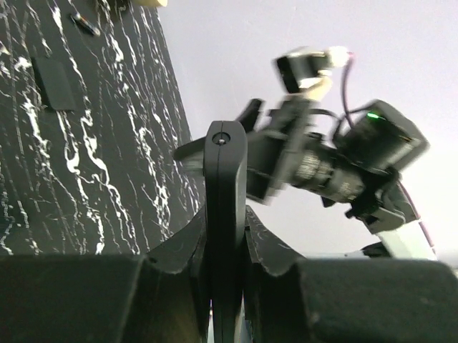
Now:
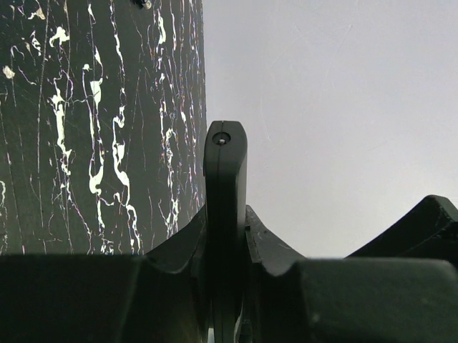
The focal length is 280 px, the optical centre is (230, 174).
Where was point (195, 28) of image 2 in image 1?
[156, 44]
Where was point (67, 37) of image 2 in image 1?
[29, 64]
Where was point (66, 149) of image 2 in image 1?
[43, 139]
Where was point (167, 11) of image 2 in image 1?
[121, 35]
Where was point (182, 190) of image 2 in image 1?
[169, 179]
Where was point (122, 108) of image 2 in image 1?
[87, 111]
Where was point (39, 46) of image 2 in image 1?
[8, 72]
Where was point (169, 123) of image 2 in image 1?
[142, 123]
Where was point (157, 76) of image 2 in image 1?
[120, 86]
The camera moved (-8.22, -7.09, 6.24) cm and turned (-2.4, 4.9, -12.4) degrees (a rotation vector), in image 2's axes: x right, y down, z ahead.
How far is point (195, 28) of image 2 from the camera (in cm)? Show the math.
Same point in image 1: (156, 44)
Lens distortion: small
Without the rotation = (156, 44) rotated by (2.4, -4.9, 12.4) degrees = (161, 10)
Shift in x = 161 - 195 = -34 px
Pixels from centre = 161 - 230 = -69 px
Depth = (focal length × move right - pixels from centre × move ahead) / shift = (280 × (-8.22) - (-69) × 6.24) / (-34) = (-2301.6 - (-430.56)) / (-34) = -1871.04 / (-34) = 55.0 cm
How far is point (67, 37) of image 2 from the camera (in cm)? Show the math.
Same point in image 1: (29, 64)
Lens distortion: small
Without the rotation = (29, 64) rotated by (2.4, -4.9, 12.4) degrees = (19, -5)
Shift in x = 19 - 67 = -48 px
Pixels from centre = 19 - 230 = -211 px
Depth = (focal length × move right - pixels from centre × move ahead) / shift = (280 × (-8.22) - (-211) × 6.24) / (-48) = (-2301.6 - (-1316.64)) / (-48) = -984.96 / (-48) = 20.5 cm
